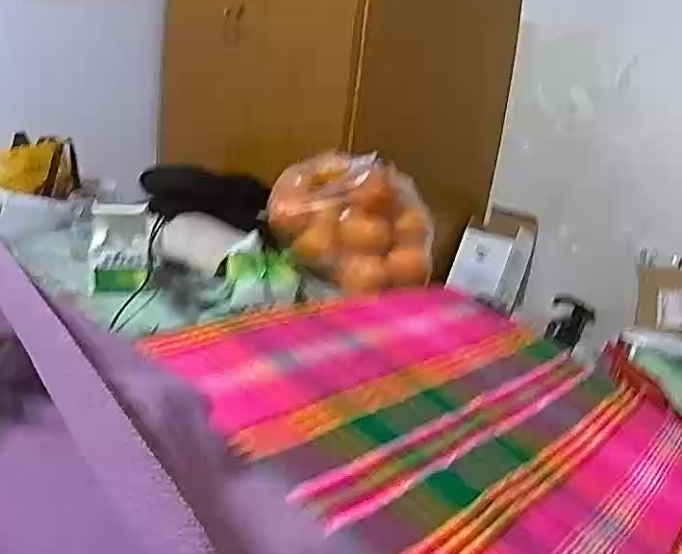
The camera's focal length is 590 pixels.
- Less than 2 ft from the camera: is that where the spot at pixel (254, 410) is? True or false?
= true
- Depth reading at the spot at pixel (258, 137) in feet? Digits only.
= 4.6
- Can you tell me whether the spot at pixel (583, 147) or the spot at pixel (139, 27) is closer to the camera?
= spot at pixel (583, 147)
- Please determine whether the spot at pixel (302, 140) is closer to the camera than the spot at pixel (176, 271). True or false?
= false
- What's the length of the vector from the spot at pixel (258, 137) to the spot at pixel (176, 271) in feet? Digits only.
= 1.8
